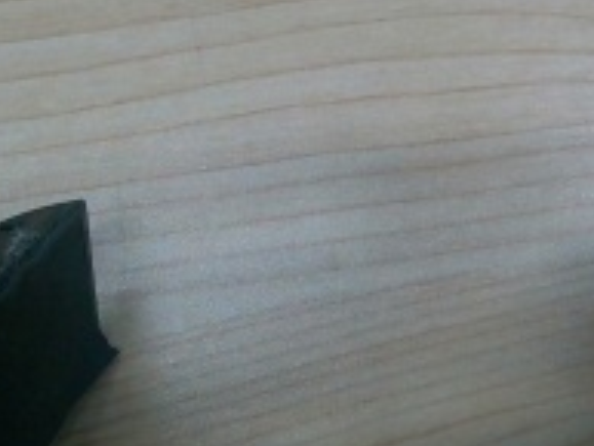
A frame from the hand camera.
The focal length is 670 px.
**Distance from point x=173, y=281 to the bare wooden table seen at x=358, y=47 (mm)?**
54

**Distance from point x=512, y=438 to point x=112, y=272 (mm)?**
63

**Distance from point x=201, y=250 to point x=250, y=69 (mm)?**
36

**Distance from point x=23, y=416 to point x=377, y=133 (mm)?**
70

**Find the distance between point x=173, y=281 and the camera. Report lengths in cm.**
10.2

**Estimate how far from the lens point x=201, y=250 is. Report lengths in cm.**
10.4

